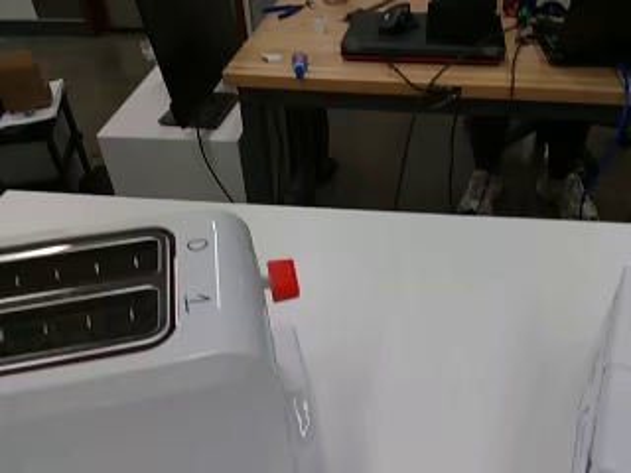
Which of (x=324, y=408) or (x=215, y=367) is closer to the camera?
(x=215, y=367)

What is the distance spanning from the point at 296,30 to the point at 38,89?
0.91m

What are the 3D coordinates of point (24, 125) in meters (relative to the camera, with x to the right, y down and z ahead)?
(-0.858, -0.326, 1.765)

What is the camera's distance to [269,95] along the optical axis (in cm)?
117.9

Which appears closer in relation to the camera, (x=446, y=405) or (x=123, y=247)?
(x=123, y=247)

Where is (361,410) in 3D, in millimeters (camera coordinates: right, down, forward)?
(40, 160, 551)

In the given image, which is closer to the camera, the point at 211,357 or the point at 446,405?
the point at 211,357

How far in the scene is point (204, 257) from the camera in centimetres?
37.4

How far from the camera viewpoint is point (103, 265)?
1.213 ft

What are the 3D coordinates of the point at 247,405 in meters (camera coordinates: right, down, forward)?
(-0.040, 0.096, 0.342)

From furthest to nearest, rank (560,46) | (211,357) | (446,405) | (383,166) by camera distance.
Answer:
(383,166)
(560,46)
(446,405)
(211,357)

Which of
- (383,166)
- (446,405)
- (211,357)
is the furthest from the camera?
(383,166)

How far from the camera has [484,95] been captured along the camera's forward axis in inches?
41.51

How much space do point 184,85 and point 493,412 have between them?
1015 mm

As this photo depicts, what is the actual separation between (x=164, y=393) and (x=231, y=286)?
7.1cm

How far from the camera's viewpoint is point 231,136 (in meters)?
1.40

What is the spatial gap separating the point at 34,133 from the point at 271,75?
989mm

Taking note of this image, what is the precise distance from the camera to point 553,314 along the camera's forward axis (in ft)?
2.05

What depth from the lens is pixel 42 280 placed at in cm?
36.1

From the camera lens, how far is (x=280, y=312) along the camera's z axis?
0.65m

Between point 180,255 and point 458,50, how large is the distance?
0.86 metres

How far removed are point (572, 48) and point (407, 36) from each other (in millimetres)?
293

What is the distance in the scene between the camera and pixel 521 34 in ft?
3.81
